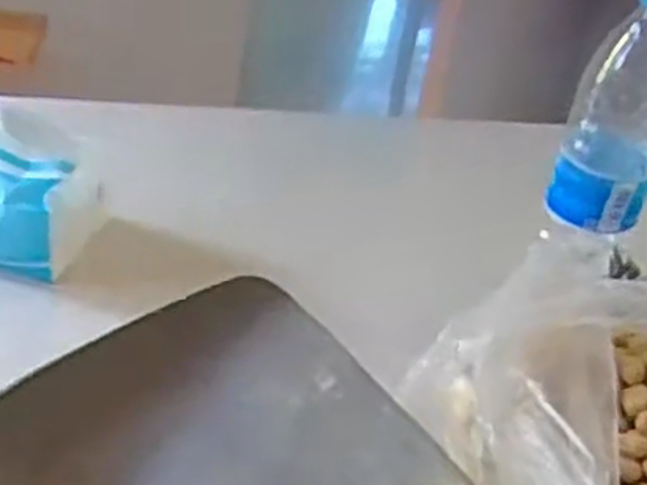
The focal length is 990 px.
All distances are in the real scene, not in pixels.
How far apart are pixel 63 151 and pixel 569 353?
330mm

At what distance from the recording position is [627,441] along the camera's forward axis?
0.482m

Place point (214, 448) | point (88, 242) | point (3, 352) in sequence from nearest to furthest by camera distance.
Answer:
1. point (214, 448)
2. point (3, 352)
3. point (88, 242)

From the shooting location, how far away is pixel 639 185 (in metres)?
0.641

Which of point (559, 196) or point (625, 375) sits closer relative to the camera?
point (625, 375)

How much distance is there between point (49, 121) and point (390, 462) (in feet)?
1.048

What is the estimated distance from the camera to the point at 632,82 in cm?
61.5

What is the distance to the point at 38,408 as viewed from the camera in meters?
0.461

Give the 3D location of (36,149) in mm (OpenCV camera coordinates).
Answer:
(-180, -59, 610)

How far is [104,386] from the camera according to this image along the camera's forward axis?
47.2 centimetres

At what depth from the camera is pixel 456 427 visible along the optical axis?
485 millimetres

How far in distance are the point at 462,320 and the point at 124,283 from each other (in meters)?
0.231

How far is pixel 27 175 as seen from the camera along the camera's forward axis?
599 millimetres

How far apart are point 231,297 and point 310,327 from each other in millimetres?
42

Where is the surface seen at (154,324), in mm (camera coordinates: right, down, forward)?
(-84, 40, 482)

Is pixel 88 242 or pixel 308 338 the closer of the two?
pixel 308 338

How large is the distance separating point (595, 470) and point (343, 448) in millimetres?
109

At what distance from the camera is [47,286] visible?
611mm

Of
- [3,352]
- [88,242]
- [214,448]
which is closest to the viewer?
[214,448]

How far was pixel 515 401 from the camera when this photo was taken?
485 mm

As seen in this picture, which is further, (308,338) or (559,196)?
(559,196)

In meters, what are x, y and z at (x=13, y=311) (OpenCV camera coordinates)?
(-0.190, 0.042, 0.591)

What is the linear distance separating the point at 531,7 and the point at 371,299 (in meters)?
0.990
